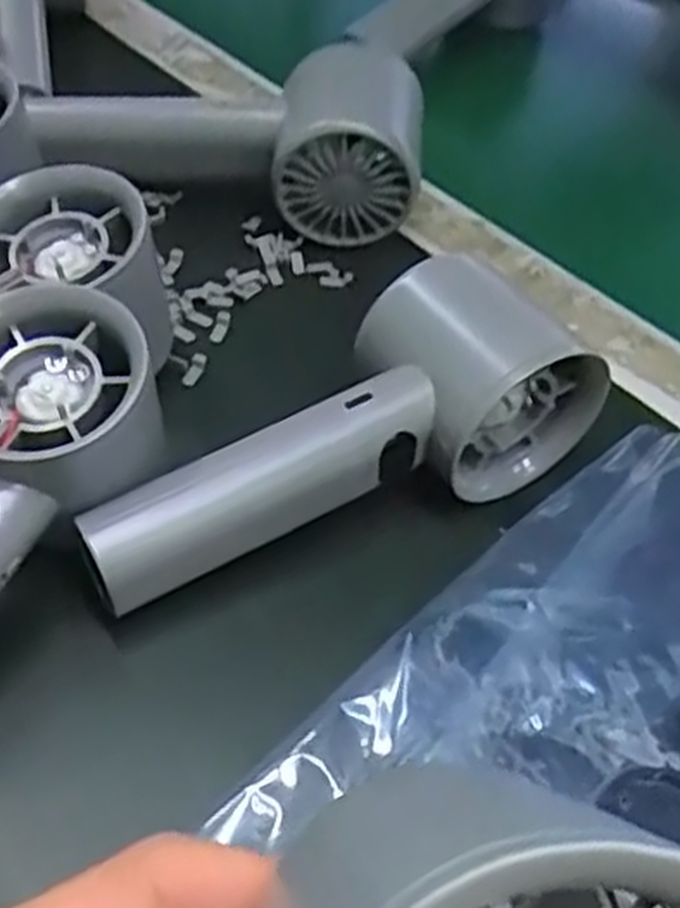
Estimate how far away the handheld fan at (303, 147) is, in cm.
39.5
